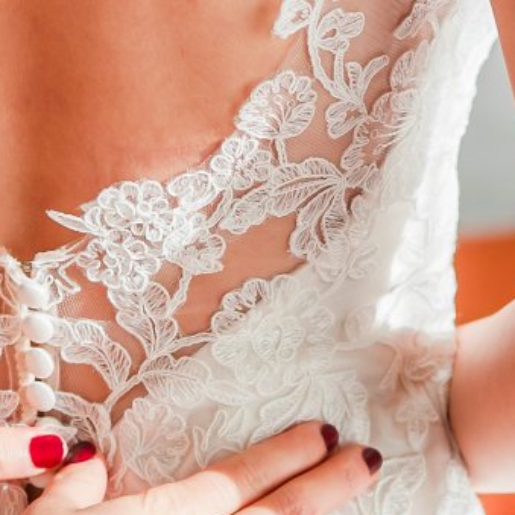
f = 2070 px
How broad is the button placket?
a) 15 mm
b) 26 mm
a
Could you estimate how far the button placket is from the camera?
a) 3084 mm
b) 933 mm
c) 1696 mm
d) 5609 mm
b
